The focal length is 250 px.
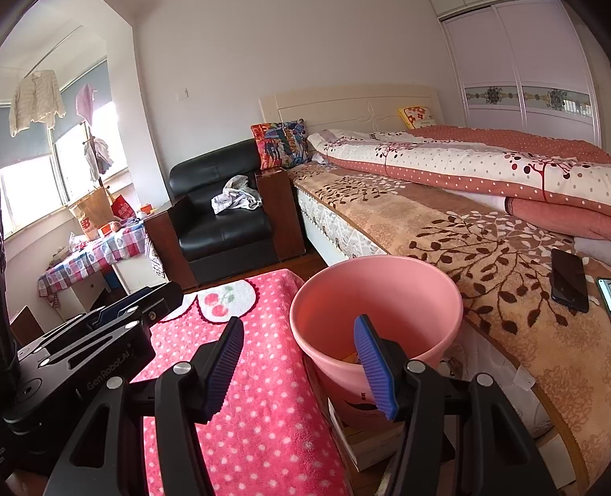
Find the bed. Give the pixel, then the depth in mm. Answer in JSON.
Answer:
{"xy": [497, 268], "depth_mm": 300}

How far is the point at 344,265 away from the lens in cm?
39.4

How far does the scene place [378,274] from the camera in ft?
1.299

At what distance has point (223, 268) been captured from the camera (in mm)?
1441

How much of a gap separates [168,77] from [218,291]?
6.939 ft

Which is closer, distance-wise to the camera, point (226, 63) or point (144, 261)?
point (144, 261)

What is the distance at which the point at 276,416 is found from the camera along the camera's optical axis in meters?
0.206

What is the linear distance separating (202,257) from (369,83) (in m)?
2.036

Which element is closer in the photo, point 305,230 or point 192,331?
point 192,331

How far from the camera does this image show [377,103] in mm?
1850

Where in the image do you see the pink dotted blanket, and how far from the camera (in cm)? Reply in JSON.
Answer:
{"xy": [259, 419], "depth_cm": 20.8}

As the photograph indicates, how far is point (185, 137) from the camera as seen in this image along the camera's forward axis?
5.614 ft

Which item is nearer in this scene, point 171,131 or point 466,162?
point 466,162

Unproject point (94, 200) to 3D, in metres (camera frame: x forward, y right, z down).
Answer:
(1.371, -1.665, -0.401)

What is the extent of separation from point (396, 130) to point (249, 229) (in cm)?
161.4

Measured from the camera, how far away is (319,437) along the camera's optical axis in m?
0.181

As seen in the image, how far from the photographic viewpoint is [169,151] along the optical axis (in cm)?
171.8

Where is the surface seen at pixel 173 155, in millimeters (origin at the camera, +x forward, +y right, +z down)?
(1740, -1100, -788)

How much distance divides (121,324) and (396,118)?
7.869 feet
